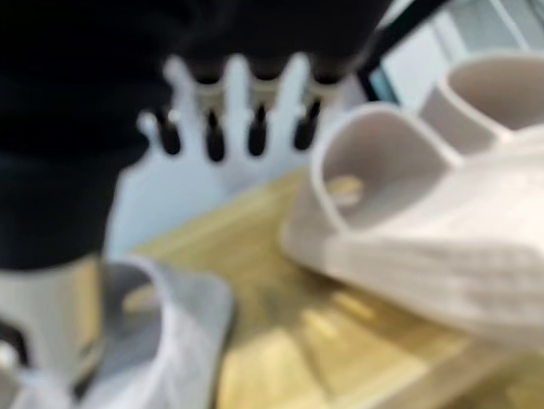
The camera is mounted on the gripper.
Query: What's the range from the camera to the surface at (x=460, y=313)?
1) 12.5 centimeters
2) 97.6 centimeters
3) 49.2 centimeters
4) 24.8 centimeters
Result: 1
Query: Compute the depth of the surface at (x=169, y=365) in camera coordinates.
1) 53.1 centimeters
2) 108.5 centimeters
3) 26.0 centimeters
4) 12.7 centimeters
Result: 4
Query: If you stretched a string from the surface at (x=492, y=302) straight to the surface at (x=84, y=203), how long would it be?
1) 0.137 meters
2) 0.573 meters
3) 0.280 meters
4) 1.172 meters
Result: 1
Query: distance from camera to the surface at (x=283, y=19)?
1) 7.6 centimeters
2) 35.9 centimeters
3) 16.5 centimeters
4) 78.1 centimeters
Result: 1
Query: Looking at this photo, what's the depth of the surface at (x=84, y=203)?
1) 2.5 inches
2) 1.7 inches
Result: 1
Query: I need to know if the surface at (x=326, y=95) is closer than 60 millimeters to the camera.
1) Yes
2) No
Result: 2
